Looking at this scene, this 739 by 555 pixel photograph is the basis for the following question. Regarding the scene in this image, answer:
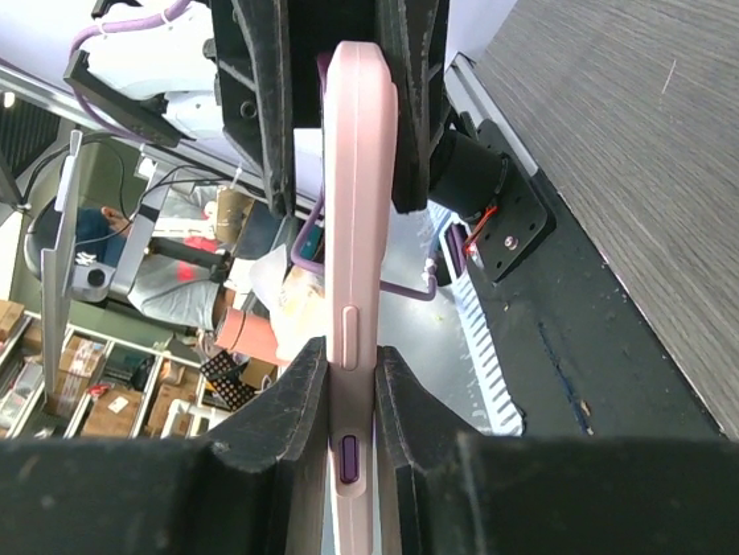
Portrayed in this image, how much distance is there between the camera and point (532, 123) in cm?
46.3

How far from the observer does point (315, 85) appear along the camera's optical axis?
186mm

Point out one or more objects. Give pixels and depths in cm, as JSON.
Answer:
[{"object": "case", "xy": [357, 175], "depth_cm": 10.0}]

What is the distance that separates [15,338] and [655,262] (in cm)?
384.4

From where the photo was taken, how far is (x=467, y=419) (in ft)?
1.26

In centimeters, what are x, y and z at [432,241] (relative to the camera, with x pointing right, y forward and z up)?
(6.7, 55.2, 3.8)

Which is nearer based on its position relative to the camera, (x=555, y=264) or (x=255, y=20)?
(x=255, y=20)

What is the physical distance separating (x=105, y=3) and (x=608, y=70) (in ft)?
1.33

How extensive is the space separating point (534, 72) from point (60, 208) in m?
0.50

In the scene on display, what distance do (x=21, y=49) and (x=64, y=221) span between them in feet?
0.89

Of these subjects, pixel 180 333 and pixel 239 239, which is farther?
pixel 180 333

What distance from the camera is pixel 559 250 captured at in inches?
14.33

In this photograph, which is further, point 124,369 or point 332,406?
point 124,369

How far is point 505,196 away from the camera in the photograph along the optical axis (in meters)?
0.44

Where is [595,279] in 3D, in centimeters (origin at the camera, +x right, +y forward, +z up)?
(14.0, 32.3, -0.1)

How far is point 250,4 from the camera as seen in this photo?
5.26 inches

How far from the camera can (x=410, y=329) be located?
1.729ft

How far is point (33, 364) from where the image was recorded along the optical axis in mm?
3294
